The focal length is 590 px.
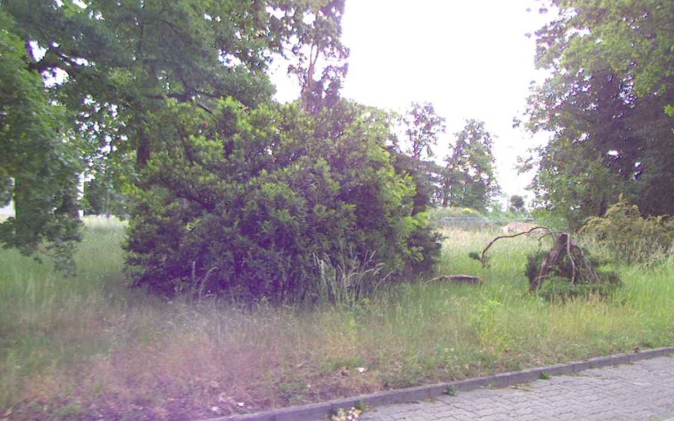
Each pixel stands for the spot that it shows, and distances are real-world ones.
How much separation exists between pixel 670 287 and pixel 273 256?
581cm

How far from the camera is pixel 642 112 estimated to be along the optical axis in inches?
973

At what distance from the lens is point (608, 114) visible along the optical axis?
27.7 m

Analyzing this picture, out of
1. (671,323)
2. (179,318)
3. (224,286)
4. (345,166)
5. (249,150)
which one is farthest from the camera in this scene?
(249,150)

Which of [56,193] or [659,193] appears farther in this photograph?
[659,193]

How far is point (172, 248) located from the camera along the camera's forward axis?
33.6 feet

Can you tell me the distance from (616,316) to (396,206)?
4.23m

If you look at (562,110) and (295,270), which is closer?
(295,270)

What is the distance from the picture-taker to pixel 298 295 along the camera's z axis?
9788mm

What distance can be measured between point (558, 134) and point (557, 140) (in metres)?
4.90

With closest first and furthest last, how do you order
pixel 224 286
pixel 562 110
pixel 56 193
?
pixel 56 193, pixel 224 286, pixel 562 110

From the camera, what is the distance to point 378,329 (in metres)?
6.91

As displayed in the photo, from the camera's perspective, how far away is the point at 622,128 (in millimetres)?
27265

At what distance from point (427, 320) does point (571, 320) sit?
6.19 feet

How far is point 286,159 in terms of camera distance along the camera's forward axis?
37.4 ft

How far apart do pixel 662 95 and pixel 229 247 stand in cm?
1944

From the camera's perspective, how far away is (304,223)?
945 centimetres

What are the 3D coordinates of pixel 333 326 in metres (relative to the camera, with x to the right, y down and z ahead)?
(-0.05, 1.28, 6.73)

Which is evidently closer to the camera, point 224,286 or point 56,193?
point 56,193

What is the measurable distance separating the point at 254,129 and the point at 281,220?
1.70 metres

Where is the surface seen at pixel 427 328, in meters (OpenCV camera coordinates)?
(1.07, 1.37, 7.14)

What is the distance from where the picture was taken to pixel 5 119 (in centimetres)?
722

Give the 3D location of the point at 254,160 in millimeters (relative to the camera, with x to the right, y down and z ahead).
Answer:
(-1639, -936, 11412)
